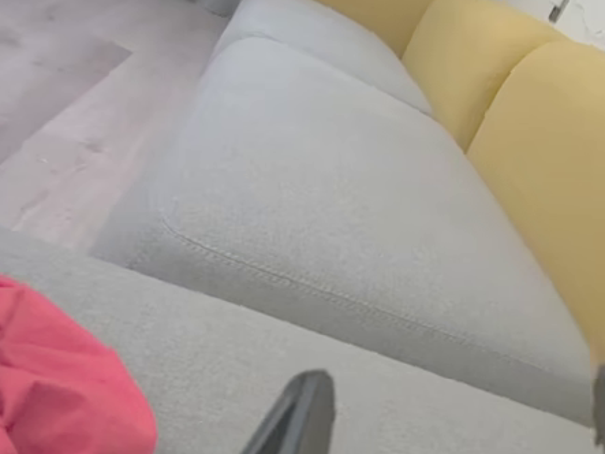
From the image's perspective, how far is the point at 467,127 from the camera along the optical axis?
172.2cm

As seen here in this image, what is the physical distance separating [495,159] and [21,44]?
1281mm

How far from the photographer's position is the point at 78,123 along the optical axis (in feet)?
5.499

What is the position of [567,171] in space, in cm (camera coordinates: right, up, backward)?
(45.1, 10.1, -111.2)

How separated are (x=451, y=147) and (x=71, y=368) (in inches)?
47.33

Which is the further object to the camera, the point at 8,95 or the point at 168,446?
the point at 8,95

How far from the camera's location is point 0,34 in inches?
78.44

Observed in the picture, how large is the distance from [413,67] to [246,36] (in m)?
0.984

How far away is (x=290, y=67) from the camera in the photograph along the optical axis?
1.345 meters

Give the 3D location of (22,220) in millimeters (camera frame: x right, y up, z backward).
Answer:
(-439, 3, -1208)

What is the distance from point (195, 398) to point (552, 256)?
2.716 feet

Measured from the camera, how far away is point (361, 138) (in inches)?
41.03

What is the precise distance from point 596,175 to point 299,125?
0.463 m

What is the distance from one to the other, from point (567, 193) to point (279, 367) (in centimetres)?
81.4

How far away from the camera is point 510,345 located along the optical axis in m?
0.680

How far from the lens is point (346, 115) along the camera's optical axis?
3.795ft

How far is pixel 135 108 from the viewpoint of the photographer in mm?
1928

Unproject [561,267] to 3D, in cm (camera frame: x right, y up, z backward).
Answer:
(40.2, -5.7, -99.9)

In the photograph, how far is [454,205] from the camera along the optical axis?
3.167 feet

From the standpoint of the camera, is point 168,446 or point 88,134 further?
point 88,134
